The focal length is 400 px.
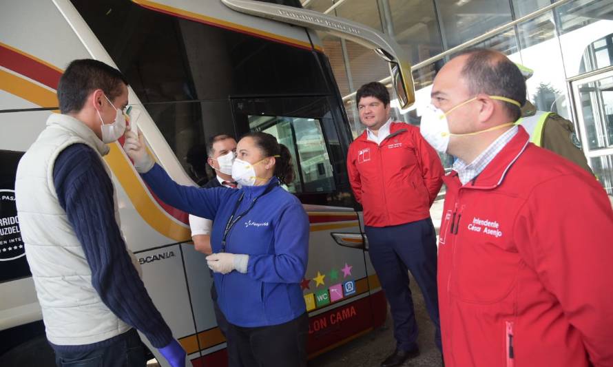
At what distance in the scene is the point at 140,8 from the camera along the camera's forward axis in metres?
2.40

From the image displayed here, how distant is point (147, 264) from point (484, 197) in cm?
180

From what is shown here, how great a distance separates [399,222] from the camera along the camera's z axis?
9.57 ft

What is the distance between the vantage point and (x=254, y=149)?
2.09 meters

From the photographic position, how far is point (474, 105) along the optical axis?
4.15 feet

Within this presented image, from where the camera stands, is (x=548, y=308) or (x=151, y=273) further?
(x=151, y=273)

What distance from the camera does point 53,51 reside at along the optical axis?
207cm

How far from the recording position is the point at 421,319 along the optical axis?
3.97 meters

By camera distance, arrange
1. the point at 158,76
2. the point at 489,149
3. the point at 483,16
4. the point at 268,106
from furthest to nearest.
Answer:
the point at 483,16 > the point at 268,106 > the point at 158,76 > the point at 489,149

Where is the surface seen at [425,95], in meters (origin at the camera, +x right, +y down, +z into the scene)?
(2.79, -2.07, 9.38)

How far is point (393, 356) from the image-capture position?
3.14 metres

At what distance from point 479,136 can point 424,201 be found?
1.71 meters

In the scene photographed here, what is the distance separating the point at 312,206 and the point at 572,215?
210 centimetres

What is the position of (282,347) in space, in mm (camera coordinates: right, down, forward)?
(-115, 769, 1874)

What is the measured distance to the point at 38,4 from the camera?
6.78ft

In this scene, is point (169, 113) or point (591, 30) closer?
point (169, 113)

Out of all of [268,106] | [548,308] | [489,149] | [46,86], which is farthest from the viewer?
[268,106]

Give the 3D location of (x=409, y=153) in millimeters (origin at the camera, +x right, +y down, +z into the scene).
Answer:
(762, -224, 2957)

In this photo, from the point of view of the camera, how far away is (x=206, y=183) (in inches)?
98.3

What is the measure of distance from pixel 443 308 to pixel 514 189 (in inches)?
20.9

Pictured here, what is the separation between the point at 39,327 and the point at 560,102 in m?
8.09

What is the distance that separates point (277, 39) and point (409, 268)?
1958 mm
